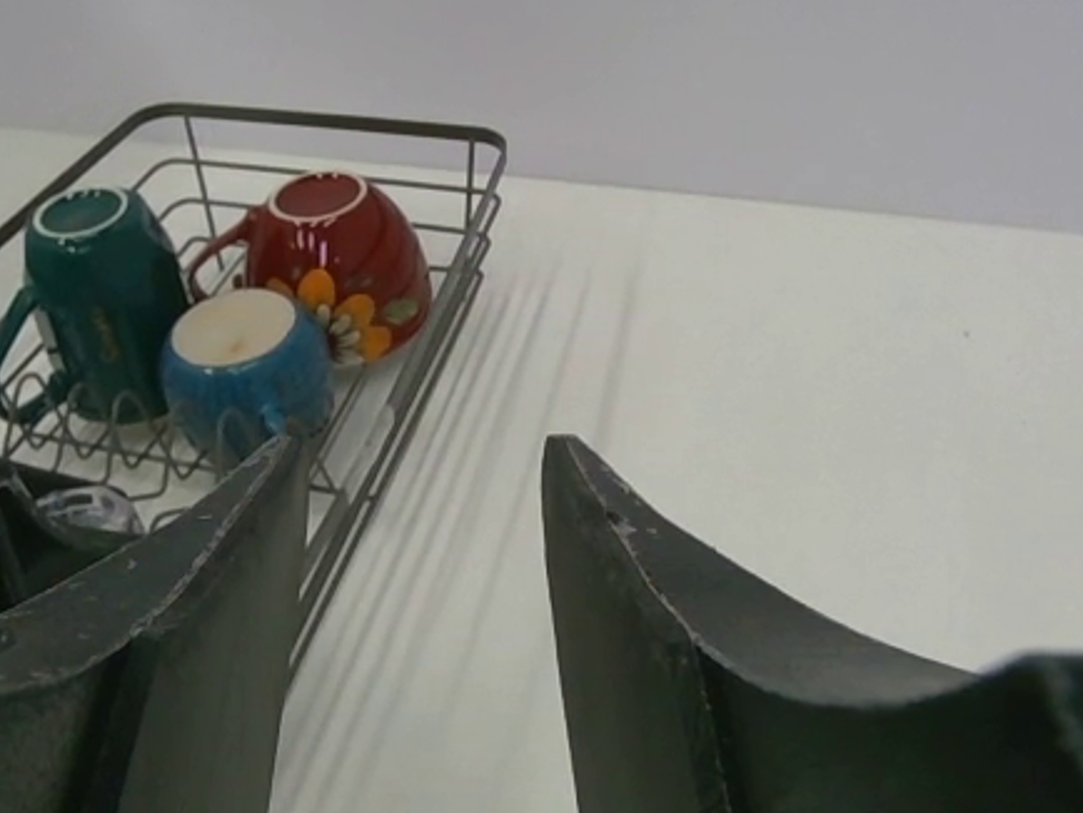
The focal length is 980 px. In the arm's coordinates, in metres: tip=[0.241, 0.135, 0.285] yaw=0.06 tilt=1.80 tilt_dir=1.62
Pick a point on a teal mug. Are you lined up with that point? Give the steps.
Teal mug: at (106, 295)
Where the gripper would land if lowered straight down: below the image
Error right in the image: about -0.173 m
Error up in the image: about 0.286 m
Image right, in the arm's axes = (cos(yaw), sin(yaw)) = (cos(0.06), sin(0.06)) = (0.998, 0.060)
Image up, in the arm's axes = (-sin(yaw), cos(yaw)) = (-0.060, 0.998)
Move = error right * image right + error up * image up = -0.173 * (0.998, 0.060) + 0.286 * (-0.060, 0.998) = (-0.190, 0.275) m
New position = tip + move = (0.241, 0.135) + (-0.190, 0.275) = (0.051, 0.410) m
Distance to move = sqrt((-0.190)^2 + 0.275^2) = 0.334 m
Lined up (within 0.02 m)? 0.334 >= 0.02, so no
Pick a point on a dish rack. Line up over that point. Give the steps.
Dish rack: at (128, 462)
Where the gripper would land if lowered straight down: below the image
Error right in the image: about -0.186 m
Error up in the image: about 0.273 m
Image right, in the arm's axes = (cos(yaw), sin(yaw)) = (cos(0.06), sin(0.06)) = (0.998, 0.060)
Image up, in the arm's axes = (-sin(yaw), cos(yaw)) = (-0.060, 0.998)
Move = error right * image right + error up * image up = -0.186 * (0.998, 0.060) + 0.273 * (-0.060, 0.998) = (-0.202, 0.261) m
New position = tip + move = (0.241, 0.135) + (-0.202, 0.261) = (0.039, 0.396) m
Distance to move = sqrt((-0.202)^2 + 0.261^2) = 0.330 m
Already lined up (within 0.02 m)? 0.330 >= 0.02, so no
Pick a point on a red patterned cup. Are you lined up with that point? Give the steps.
Red patterned cup: at (328, 240)
Where the gripper would land if lowered straight down: below the image
Error right in the image: about -0.069 m
Error up in the image: about 0.337 m
Image right, in the arm's axes = (cos(yaw), sin(yaw)) = (cos(0.06), sin(0.06)) = (0.998, 0.060)
Image up, in the arm's axes = (-sin(yaw), cos(yaw)) = (-0.060, 0.998)
Move = error right * image right + error up * image up = -0.069 * (0.998, 0.060) + 0.337 * (-0.060, 0.998) = (-0.089, 0.332) m
New position = tip + move = (0.241, 0.135) + (-0.089, 0.332) = (0.152, 0.467) m
Distance to move = sqrt((-0.089)^2 + 0.332^2) = 0.344 m
Lined up (within 0.02 m)? 0.344 >= 0.02, so no
